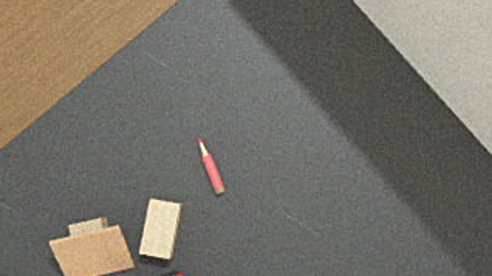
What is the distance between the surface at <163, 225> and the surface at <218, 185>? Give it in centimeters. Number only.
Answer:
10.1
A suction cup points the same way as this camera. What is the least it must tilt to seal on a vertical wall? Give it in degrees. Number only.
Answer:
85
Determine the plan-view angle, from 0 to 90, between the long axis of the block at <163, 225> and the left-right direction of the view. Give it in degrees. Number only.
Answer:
79
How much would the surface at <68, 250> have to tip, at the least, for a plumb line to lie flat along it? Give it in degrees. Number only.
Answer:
52
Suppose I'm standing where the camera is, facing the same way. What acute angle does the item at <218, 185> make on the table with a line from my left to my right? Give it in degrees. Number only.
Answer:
68
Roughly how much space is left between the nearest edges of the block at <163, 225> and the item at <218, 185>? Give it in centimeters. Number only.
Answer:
5.4
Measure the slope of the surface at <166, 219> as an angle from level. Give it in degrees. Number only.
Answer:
1
